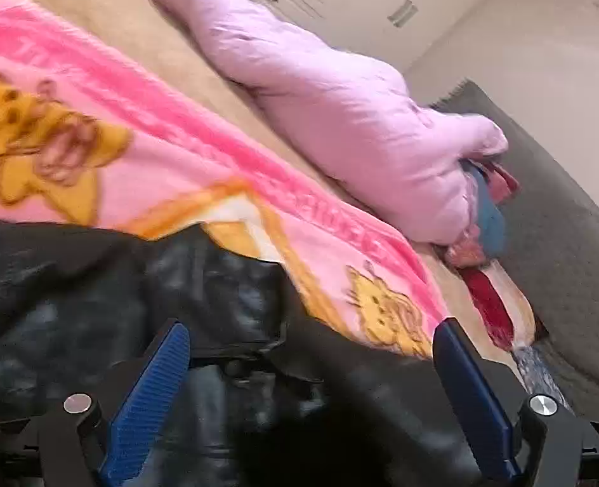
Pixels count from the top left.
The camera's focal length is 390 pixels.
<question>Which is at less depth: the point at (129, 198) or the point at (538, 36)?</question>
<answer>point at (129, 198)</answer>
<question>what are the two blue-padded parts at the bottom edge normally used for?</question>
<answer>Gripping objects</answer>
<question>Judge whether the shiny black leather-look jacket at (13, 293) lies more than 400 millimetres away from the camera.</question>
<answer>no</answer>
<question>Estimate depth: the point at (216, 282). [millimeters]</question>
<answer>384</answer>
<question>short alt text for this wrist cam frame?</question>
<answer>Gripper over bedding and dark clothing</answer>
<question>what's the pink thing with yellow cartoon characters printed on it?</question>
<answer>A blanket</answer>
